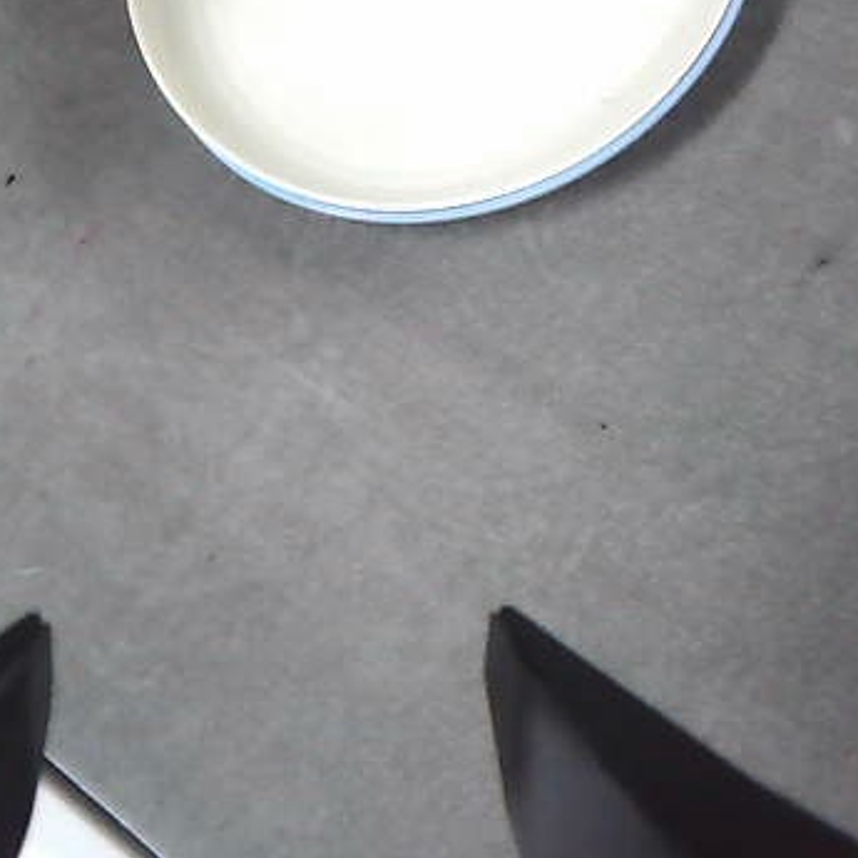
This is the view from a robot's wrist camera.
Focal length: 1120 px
For the fingers to line up with the white plate at 419,3, the hand should shift 53 millimetres right.
In the gripper's forward direction, the gap from the tips to the white plate at 419,3 measures 301 millimetres.
